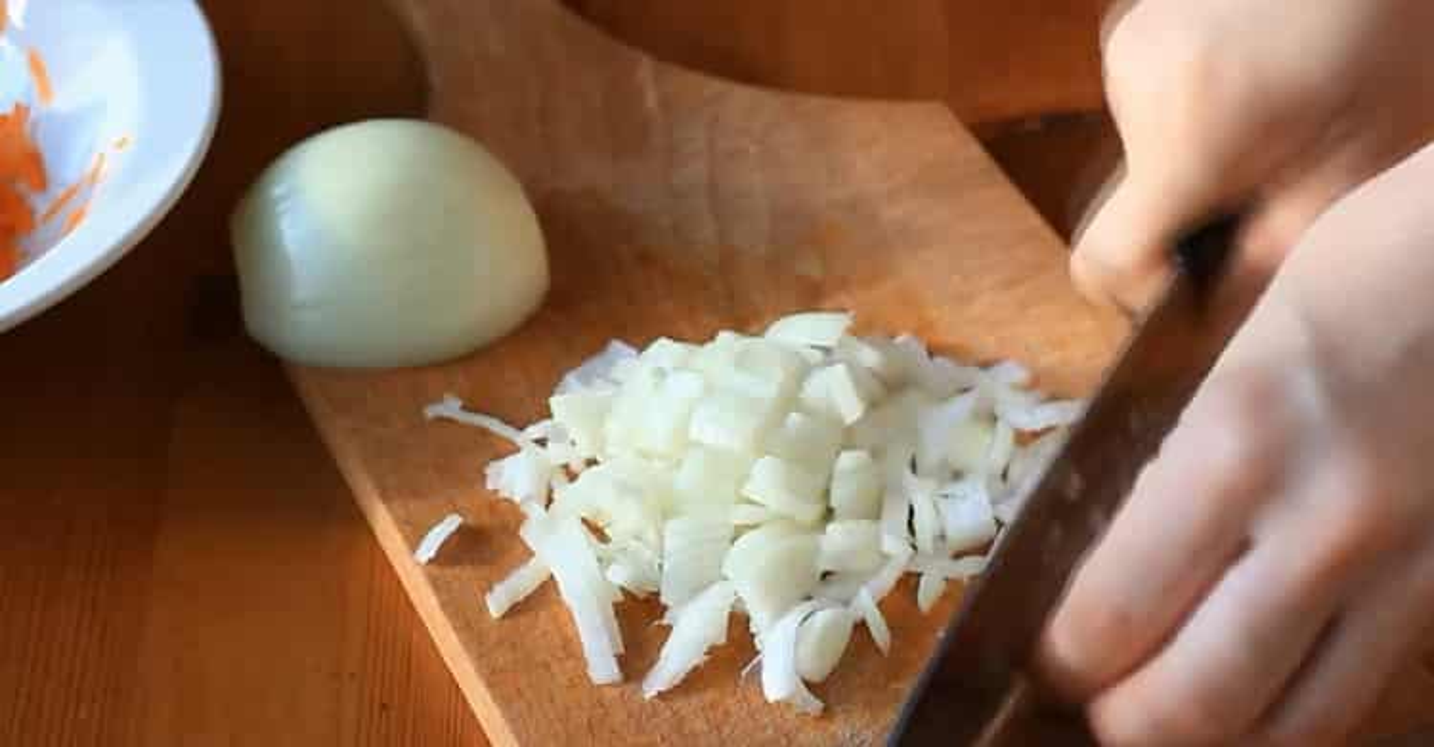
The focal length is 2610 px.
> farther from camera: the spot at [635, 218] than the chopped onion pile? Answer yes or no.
yes
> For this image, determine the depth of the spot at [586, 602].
581 mm
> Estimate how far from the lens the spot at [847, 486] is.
601 mm
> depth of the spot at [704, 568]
589 mm
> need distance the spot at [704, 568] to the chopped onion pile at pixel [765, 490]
23 mm
